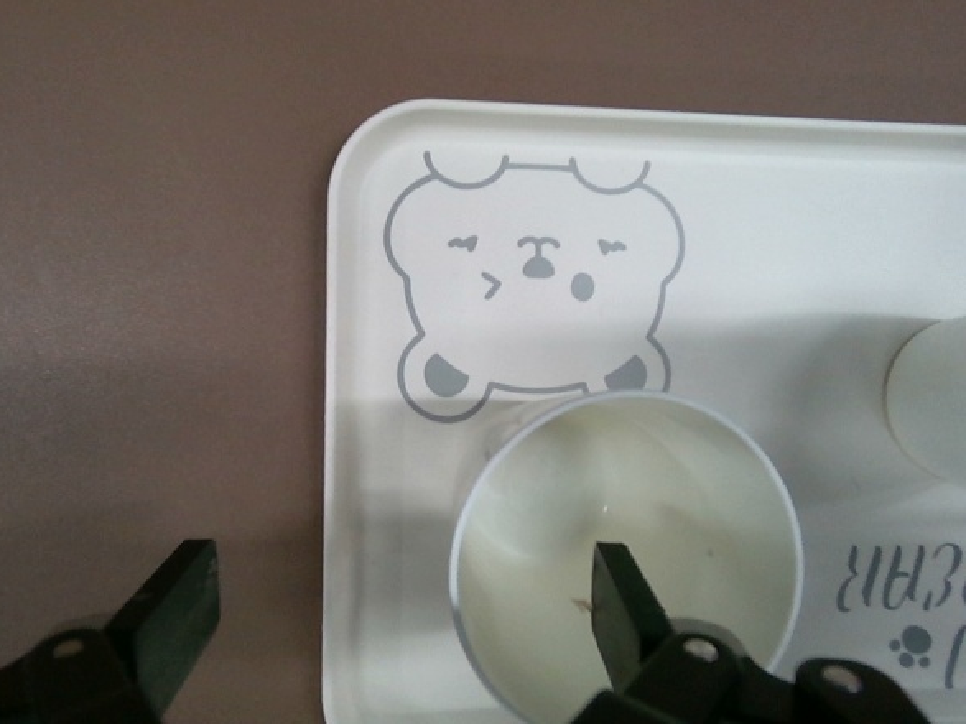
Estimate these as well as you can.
Operator: Would a 0.1 meters forward shift leave the gripper's fingertips beyond the cup at x=927, y=371? Return JSON.
Robot: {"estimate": true}
Operator: Left or right: which way does the cream bear tray at x=744, y=267 travel to reach the cup at x=927, y=371 in this shot? Return JSON.
Robot: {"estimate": "right"}
Operator: Would moving the gripper ahead by 0.09 meters carry its fingertips past the cream bear tray at x=744, y=267? Return JSON.
Robot: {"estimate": true}
